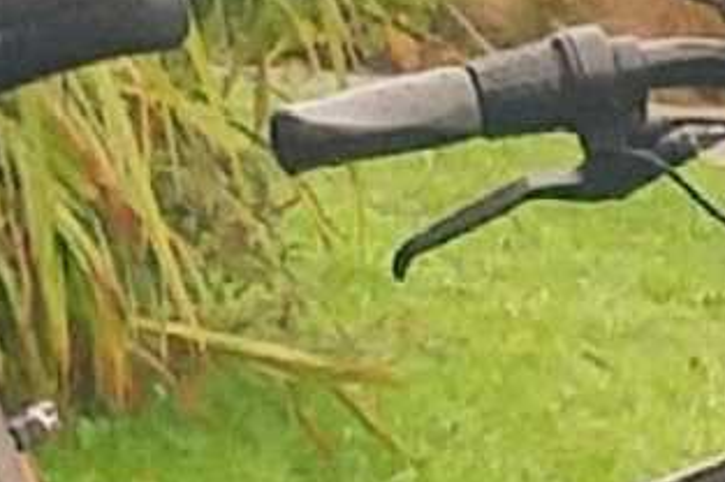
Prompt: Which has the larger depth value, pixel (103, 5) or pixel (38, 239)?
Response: Pixel (38, 239).

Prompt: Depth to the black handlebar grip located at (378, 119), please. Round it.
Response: 5 ft.

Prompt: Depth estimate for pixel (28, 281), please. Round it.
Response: 8 ft.

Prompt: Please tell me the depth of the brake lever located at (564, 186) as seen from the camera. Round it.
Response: 5 ft.

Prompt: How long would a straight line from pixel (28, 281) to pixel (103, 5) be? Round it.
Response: 2 ft.

